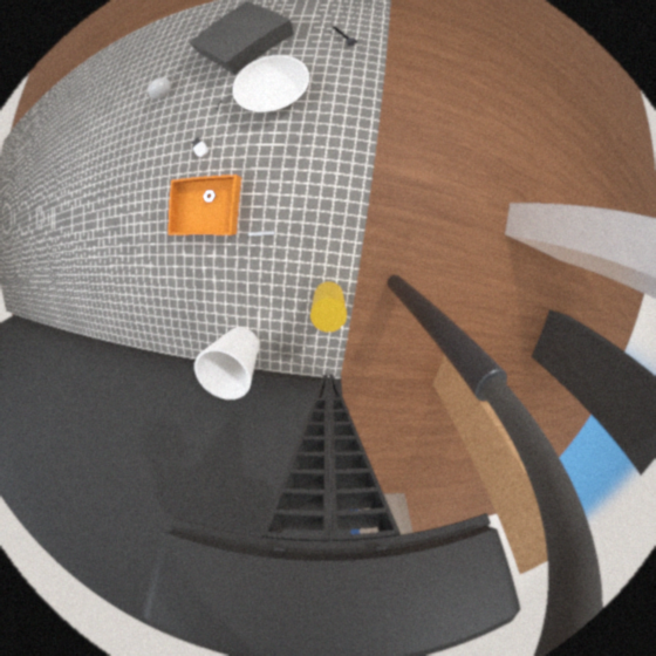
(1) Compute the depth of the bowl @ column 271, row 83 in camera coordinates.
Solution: Maybe 0.238 meters.
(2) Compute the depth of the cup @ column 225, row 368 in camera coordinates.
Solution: Maybe 0.396 meters.
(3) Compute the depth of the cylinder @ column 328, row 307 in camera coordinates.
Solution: Maybe 0.304 meters.
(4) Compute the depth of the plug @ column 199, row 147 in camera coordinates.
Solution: Maybe 0.274 meters.
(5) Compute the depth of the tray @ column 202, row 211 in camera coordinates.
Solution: Maybe 0.327 meters.
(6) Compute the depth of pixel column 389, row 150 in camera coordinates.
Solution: Maybe 1.007 meters.
